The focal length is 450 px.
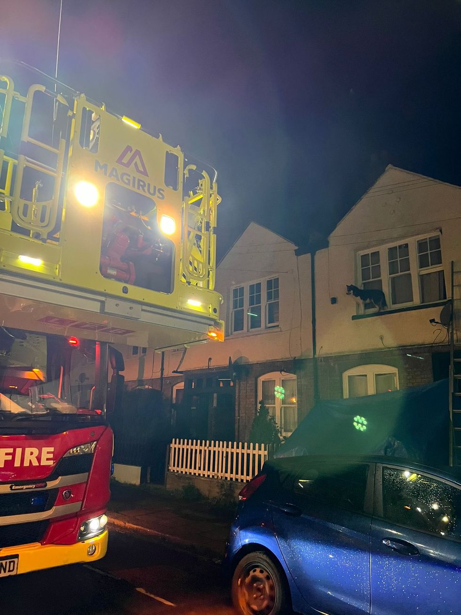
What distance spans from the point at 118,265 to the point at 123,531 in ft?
18.4

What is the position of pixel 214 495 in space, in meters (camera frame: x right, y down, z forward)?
(-0.36, 4.16, 9.99)

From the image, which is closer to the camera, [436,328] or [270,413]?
[436,328]

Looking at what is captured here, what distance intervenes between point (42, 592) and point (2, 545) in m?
1.54

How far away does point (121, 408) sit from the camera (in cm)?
1479

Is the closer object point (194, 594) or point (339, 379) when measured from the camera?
point (194, 594)

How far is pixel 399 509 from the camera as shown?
3.77 m

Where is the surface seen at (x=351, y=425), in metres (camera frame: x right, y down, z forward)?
(2.18, 2.12, 8.13)

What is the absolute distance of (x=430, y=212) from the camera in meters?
10.3

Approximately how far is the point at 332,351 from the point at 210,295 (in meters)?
6.51

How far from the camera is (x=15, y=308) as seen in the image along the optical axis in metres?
4.46

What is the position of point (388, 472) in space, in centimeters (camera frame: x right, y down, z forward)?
(140, 146, 401)

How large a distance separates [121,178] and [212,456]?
7.28m

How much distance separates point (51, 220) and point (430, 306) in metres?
8.26

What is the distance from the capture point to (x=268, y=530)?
4301mm

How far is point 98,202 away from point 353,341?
26.0 ft

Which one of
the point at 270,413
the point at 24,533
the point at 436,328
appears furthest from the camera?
the point at 270,413

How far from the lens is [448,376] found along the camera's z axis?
9344 millimetres

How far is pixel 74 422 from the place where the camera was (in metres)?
4.77

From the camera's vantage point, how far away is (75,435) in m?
4.65

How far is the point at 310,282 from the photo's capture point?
1238 cm

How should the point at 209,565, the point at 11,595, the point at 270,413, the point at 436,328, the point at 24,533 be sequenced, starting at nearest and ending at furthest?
the point at 24,533 < the point at 11,595 < the point at 209,565 < the point at 436,328 < the point at 270,413

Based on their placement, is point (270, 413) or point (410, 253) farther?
point (270, 413)
